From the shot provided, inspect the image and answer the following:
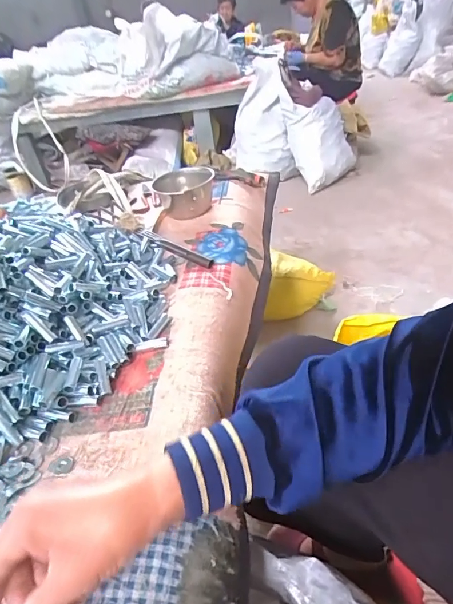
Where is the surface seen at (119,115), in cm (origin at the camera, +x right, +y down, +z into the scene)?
(-59.0, -102.4, 228.7)

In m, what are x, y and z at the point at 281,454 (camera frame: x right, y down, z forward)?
(0.036, 0.101, 0.276)

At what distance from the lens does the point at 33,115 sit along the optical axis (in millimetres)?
2351

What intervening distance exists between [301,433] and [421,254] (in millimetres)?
1464

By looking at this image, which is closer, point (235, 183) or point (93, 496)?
point (93, 496)

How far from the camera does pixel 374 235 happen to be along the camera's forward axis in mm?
1759

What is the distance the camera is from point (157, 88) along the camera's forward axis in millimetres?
2187

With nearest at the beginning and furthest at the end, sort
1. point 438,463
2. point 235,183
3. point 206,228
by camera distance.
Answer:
point 438,463 → point 206,228 → point 235,183

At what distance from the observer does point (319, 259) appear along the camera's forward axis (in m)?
1.694

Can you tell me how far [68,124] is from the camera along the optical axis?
92.60 inches

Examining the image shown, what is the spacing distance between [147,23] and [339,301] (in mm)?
1773

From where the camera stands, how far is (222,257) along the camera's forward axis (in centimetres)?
65.6

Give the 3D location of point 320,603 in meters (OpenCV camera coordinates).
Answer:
(0.089, 0.287, 0.396)

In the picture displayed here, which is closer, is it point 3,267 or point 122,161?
point 3,267

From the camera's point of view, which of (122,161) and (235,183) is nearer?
(235,183)

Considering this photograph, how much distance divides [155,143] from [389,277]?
158.2 centimetres

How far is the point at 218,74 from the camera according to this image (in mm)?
2261

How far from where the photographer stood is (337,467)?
0.299 m

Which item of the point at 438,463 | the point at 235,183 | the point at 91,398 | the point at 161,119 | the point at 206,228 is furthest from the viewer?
the point at 161,119

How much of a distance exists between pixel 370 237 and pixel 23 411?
160.2 centimetres

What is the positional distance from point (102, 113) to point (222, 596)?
97.04 inches

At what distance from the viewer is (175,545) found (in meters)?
0.310

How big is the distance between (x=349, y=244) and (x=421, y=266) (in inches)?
12.97
